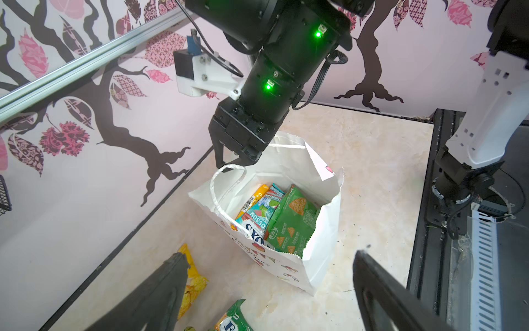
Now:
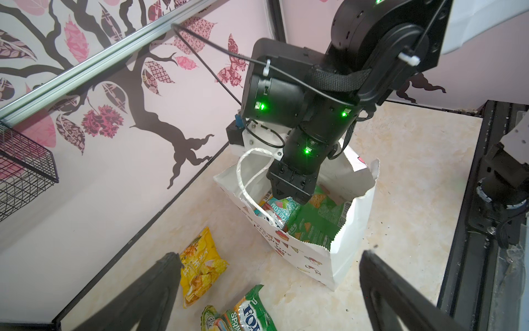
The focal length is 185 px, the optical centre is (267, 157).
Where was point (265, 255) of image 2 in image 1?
[246, 267]
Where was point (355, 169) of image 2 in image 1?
[322, 178]
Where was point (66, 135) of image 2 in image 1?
[20, 155]
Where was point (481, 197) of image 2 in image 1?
[436, 195]
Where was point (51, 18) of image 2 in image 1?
[3, 31]
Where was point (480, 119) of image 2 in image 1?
[432, 125]
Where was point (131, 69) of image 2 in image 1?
[97, 83]
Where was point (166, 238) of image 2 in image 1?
[140, 260]
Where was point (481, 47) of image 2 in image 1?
[428, 64]
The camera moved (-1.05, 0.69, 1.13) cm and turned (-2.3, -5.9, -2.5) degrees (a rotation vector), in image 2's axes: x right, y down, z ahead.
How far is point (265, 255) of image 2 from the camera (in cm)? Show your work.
Same point in image 1: (246, 267)
Lens distortion: small, but non-square pixels can throw off triangulation
Estimated depth ≈ 46.5 cm
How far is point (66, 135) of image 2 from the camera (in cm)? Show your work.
Same point in image 1: (20, 155)
Lens distortion: small
With the camera's turn undone = (20, 155) rotated by (2.3, 5.9, 2.5) degrees = (67, 139)
Parallax in y = 139 − 135 = 4 px, too small to triangulate
Estimated depth ≈ 44.6 cm
